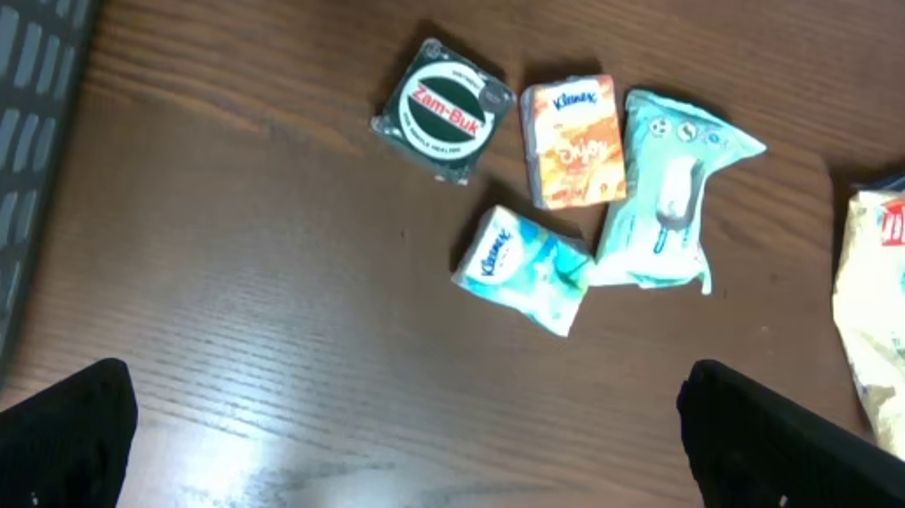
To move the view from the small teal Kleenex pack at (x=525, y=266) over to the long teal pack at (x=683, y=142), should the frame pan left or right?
right

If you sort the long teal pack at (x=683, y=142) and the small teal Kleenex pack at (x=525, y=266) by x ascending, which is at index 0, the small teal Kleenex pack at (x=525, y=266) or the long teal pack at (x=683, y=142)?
the small teal Kleenex pack

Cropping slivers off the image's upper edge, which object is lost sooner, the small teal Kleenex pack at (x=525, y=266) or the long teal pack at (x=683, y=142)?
the long teal pack

